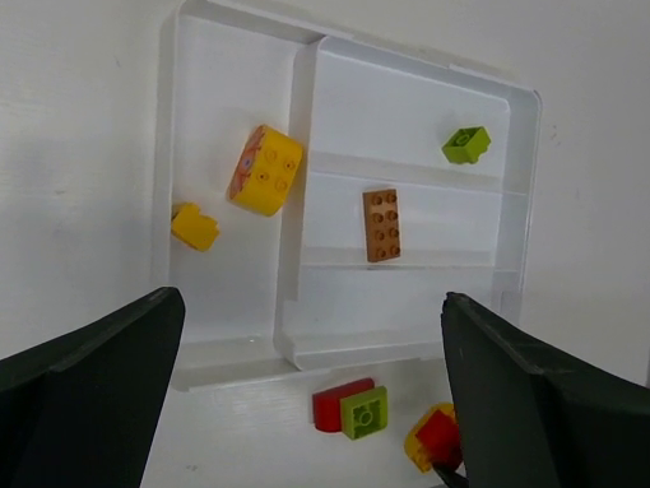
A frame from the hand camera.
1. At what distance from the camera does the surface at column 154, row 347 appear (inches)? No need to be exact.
5 inches
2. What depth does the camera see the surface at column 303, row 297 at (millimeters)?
430 millimeters
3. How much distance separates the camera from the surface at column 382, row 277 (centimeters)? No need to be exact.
47 centimeters
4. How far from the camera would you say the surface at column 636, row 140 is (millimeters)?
678 millimeters
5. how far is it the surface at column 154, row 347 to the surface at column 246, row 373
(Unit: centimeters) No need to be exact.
27 centimeters
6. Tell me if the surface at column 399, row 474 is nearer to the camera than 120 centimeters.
Yep
